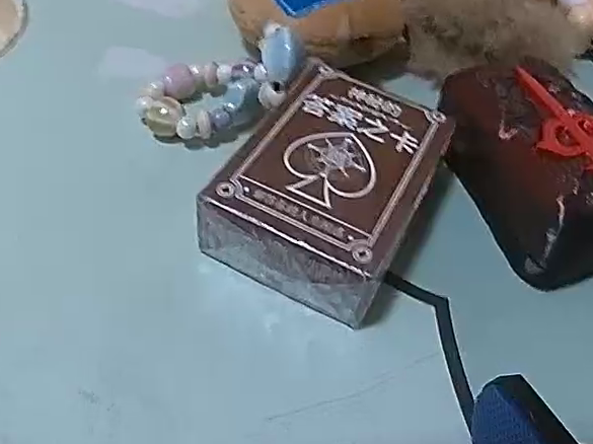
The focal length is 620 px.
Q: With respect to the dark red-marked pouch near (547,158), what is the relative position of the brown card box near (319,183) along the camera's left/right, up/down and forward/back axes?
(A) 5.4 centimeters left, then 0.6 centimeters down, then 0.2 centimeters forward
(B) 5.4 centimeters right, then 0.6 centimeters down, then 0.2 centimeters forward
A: A
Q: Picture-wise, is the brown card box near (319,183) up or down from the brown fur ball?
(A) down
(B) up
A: A
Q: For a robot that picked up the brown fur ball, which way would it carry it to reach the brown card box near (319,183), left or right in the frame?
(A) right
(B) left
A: B
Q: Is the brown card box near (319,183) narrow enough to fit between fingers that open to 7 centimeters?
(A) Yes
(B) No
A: A
